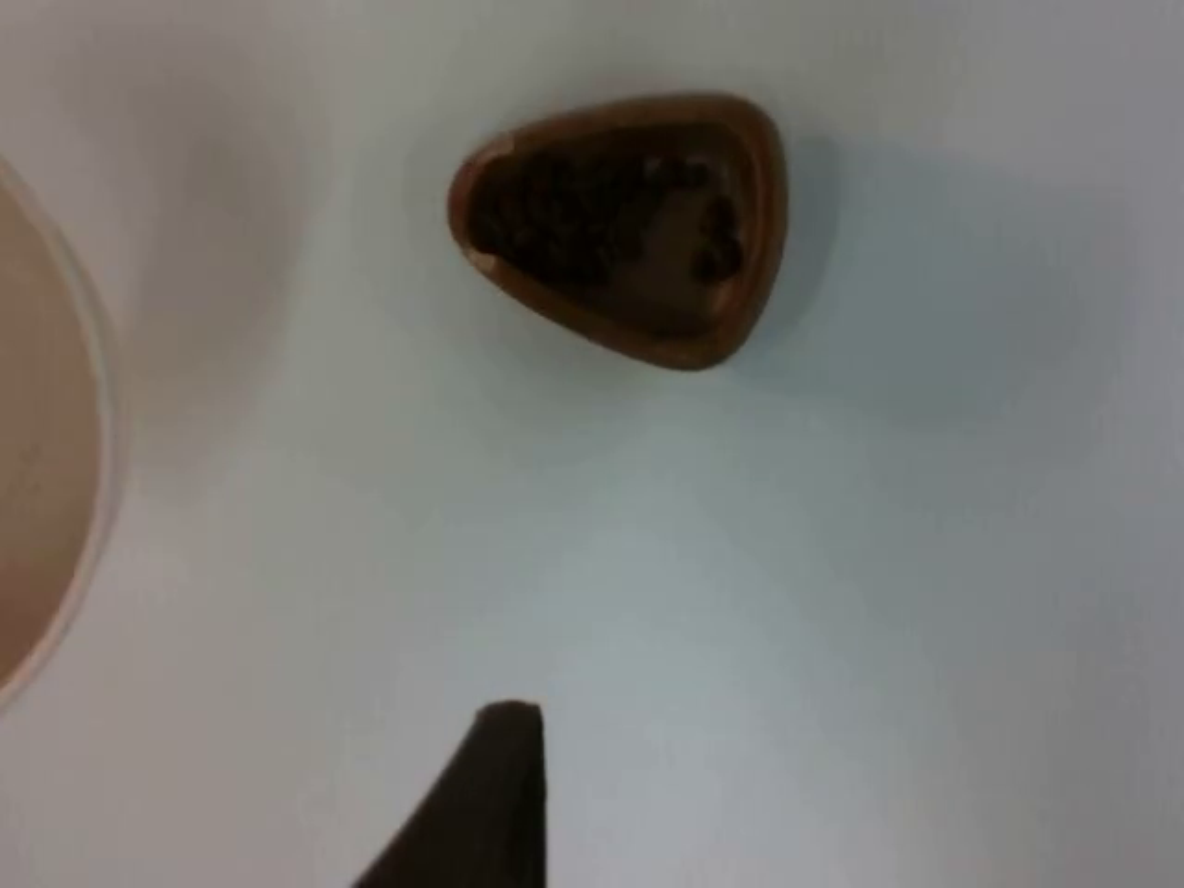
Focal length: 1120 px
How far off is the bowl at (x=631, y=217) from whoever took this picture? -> Approx. 32.0 centimeters.
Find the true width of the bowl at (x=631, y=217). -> Approx. 9.1 centimeters.
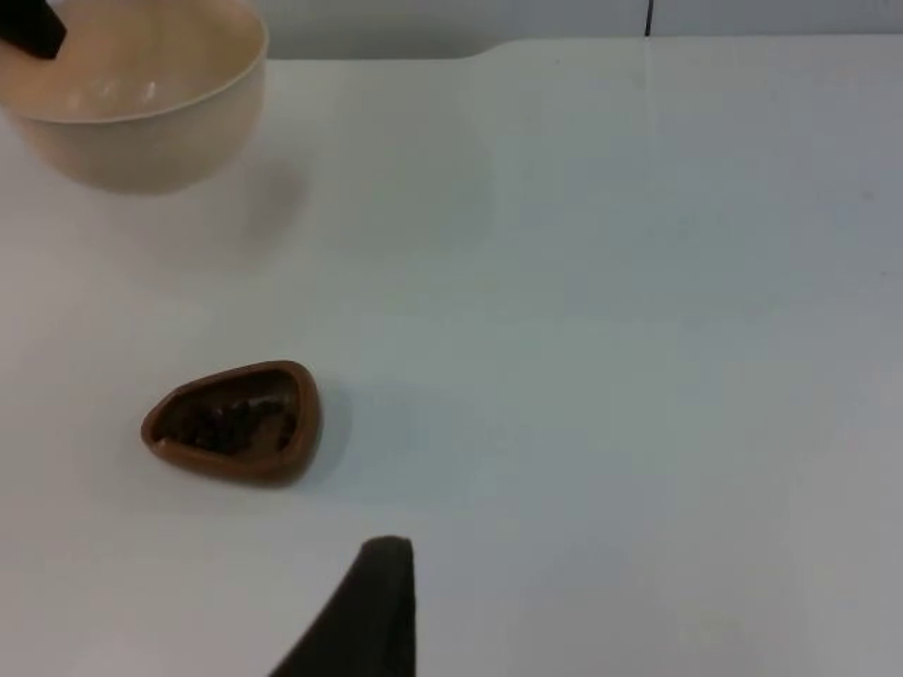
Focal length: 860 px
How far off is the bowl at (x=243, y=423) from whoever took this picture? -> Approx. 47.6 centimeters.
